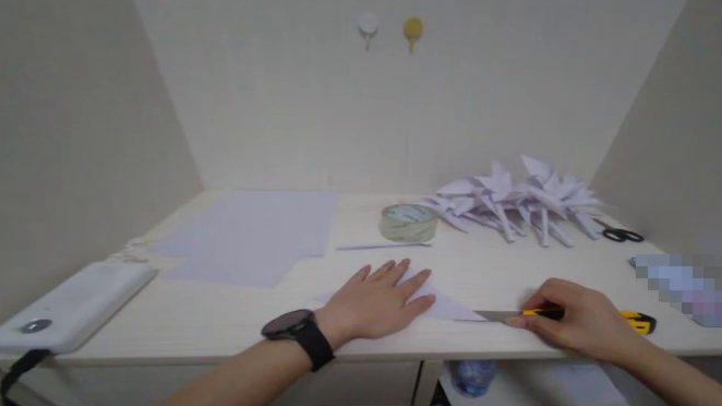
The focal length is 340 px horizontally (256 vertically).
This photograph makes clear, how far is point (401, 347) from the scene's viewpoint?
31.1 centimetres

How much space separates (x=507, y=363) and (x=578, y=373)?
0.431ft

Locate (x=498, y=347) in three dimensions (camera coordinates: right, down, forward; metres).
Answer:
(0.137, 0.191, 0.305)

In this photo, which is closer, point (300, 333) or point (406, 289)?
point (300, 333)

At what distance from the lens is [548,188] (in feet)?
1.835

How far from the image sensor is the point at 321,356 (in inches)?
10.75

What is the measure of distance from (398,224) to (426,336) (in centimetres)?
23.1

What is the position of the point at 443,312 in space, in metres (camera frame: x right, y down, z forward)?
(0.090, 0.161, 0.352)

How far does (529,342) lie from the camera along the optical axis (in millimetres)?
305

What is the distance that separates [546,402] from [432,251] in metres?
0.413

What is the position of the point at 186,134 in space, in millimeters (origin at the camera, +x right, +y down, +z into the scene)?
(-297, -149, 666)

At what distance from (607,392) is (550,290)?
1.382 feet

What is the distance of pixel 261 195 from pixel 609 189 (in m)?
0.661

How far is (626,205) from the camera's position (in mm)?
568

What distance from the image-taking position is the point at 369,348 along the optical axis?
1.026ft

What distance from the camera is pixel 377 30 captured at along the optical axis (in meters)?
0.588

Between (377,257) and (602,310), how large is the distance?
0.280 meters

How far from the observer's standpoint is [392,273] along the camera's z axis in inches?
16.64

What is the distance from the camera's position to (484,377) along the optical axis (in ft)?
1.716
